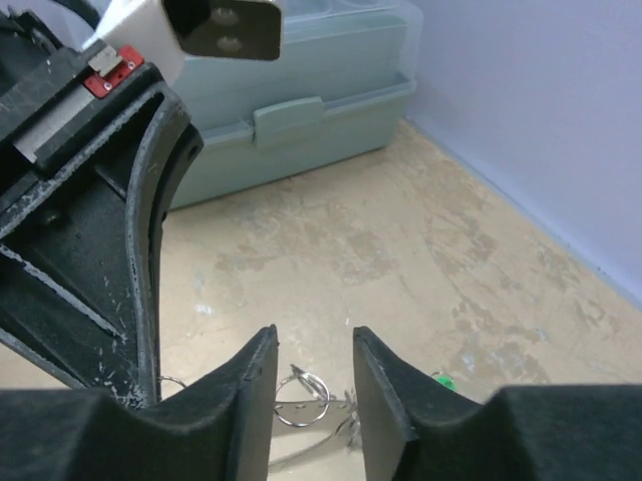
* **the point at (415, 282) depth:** 54 cm.
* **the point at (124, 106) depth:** 15 cm.
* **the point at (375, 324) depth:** 49 cm.
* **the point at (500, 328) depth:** 51 cm.
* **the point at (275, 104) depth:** 51 cm.
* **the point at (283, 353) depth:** 46 cm.
